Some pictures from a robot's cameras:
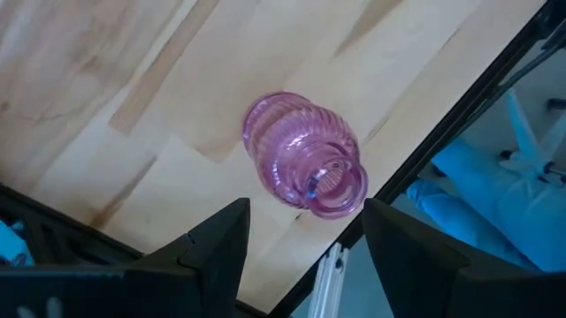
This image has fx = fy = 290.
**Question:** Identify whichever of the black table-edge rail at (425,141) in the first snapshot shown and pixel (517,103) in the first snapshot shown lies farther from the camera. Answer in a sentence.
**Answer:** Pixel (517,103) in the first snapshot shown is more distant.

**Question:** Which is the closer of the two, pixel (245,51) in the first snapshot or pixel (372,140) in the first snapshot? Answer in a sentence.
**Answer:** Pixel (245,51) in the first snapshot is in front.

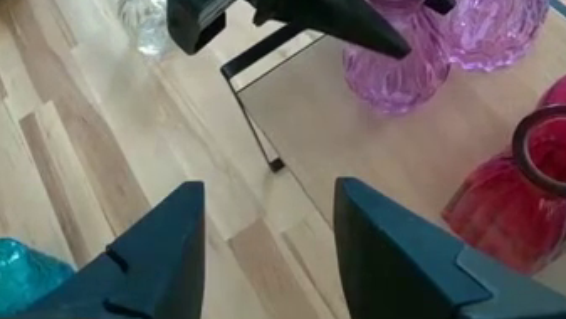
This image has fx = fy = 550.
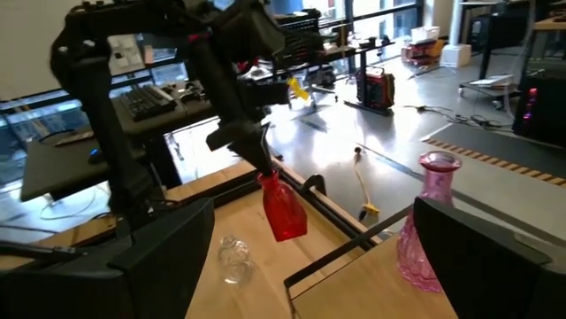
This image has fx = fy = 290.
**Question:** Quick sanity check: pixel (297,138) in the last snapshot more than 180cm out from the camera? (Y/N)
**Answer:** Y

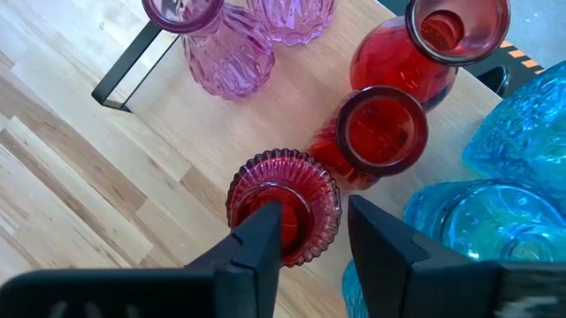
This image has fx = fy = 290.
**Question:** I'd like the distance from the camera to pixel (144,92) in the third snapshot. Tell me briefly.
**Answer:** 118.6cm from the camera.

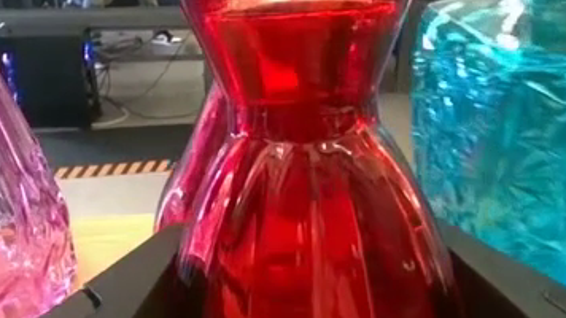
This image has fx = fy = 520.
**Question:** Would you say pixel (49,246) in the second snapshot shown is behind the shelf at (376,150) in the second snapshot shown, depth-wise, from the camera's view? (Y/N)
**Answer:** Y

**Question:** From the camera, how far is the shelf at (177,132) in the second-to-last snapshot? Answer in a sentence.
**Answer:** The shelf at (177,132) in the second-to-last snapshot sits about 23.7cm away.

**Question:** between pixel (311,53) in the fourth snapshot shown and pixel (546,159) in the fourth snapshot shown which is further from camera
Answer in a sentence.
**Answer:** Pixel (311,53) in the fourth snapshot shown lies farther out.

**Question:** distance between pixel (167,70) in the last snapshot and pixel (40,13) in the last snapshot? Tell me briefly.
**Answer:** Around 94.9cm, point to point.

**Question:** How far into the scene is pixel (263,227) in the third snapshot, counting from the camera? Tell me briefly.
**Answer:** Estimated at 65.1cm.

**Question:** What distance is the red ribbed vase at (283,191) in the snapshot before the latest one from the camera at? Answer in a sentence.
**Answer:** It's 10.9cm away.

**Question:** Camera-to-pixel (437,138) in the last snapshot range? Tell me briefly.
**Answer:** Looks like 16.7cm.

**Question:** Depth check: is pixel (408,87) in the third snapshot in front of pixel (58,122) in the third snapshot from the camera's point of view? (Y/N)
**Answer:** N

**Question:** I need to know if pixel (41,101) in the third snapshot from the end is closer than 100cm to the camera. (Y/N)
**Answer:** N

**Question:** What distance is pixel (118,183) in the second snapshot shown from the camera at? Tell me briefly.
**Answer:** 52.6cm or so.

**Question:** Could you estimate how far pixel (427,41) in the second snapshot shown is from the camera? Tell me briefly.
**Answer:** 29.6cm.

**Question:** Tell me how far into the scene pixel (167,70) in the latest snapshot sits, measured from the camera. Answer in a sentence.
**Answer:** It's roughly 345.0cm from the lens.

